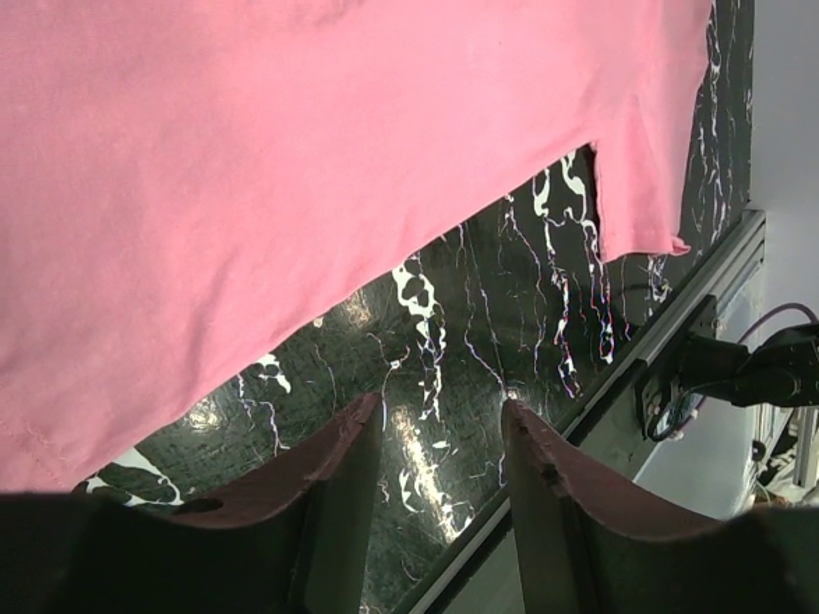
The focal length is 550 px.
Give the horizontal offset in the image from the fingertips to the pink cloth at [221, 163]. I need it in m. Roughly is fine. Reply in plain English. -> To line the gripper up with the pink cloth, it needs to move 0.09 metres left.
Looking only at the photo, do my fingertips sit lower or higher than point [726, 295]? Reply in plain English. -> In the photo, the fingertips appear lower than point [726, 295].
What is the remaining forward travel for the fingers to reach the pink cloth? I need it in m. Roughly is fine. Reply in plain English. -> The pink cloth lies ahead of the gripper tips, along the gripper axis, by 0.11 metres.
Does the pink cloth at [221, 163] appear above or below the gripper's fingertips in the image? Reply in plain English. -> The pink cloth at [221, 163] appears above the gripper's fingertips in the image.
